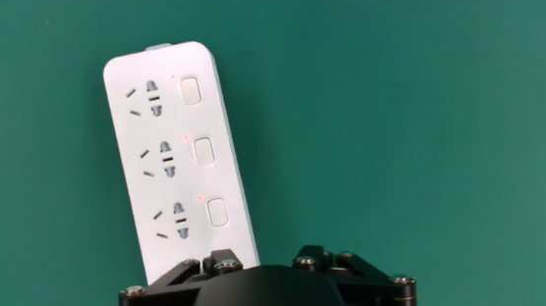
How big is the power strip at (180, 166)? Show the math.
Physical size ~ 14.5 cm
Opposite edges: (154, 47), (200, 258)
Apparent size = sqrt((200 - 154)**2 + (258 - 47)**2) = 216 px
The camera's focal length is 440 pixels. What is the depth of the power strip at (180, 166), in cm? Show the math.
Distance from the camera = focal length * physical size / apparent size = 440 * 14.5 / 216 = 29.5 cm
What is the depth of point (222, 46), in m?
0.33
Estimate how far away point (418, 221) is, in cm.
32.3
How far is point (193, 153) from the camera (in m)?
0.30
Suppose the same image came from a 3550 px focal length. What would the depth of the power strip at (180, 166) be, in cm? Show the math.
Distance from the camera = focal length * physical size / apparent size = 3550 * 14.5 / 216 = 238.3 cm
